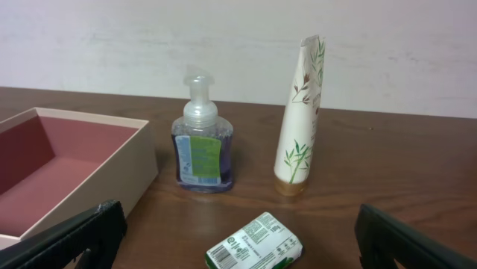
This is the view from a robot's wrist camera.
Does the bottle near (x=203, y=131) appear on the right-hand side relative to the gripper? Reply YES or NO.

NO

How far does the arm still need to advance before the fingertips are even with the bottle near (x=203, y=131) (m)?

0.195 m

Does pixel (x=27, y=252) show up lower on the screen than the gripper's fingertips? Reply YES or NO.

YES

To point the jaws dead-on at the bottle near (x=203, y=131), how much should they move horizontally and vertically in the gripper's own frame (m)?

0.041 m left, 0.048 m down

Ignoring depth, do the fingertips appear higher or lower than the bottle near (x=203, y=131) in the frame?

lower

